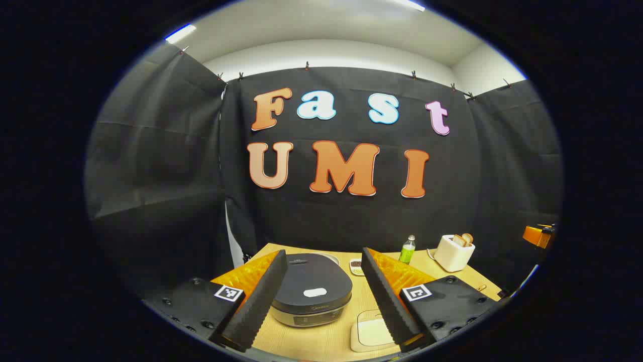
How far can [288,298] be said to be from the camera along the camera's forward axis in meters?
0.241

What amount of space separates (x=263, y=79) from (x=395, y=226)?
4.759ft

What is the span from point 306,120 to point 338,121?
0.635ft

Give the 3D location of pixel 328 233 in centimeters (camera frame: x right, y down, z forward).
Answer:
(3.9, 33.8, 90.5)

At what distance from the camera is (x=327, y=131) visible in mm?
874

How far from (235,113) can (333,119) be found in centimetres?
73.4

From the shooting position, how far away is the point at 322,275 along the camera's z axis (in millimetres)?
348

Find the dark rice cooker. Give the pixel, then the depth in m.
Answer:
(309,294), 0.260 m

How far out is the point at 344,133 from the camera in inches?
33.92

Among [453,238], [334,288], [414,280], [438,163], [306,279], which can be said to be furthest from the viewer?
[438,163]

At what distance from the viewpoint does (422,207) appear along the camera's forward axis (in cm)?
81.7

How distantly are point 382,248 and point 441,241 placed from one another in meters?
0.373

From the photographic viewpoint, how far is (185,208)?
63.3 cm

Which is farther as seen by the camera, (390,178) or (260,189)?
(260,189)

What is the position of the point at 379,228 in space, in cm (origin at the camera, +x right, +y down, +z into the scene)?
(33.7, 30.0, 86.0)

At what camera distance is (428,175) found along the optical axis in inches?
31.62

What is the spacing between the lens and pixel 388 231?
853mm

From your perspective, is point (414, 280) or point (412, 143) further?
point (412, 143)
